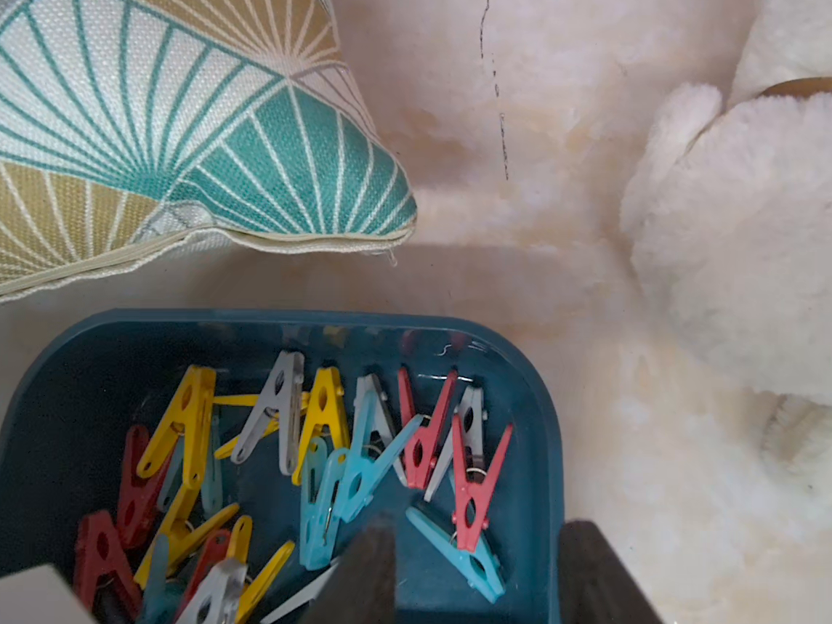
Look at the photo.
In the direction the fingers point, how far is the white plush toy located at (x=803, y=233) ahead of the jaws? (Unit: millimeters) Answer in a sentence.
The white plush toy located at (x=803, y=233) lies ahead of the gripper tips, along the gripper axis, by 95 millimeters.

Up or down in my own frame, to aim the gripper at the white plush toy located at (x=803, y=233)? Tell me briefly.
It's up in the gripper's frame.

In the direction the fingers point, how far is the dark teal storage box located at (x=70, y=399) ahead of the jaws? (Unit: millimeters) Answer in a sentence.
The dark teal storage box located at (x=70, y=399) lies ahead of the gripper tips, along the gripper axis, by 127 millimeters.

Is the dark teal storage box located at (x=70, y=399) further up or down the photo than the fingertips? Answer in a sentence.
In the photo, the dark teal storage box located at (x=70, y=399) appears further up.

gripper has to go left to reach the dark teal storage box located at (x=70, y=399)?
yes

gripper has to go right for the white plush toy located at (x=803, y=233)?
yes

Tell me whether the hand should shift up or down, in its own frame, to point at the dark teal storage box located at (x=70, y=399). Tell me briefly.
You'd move down.

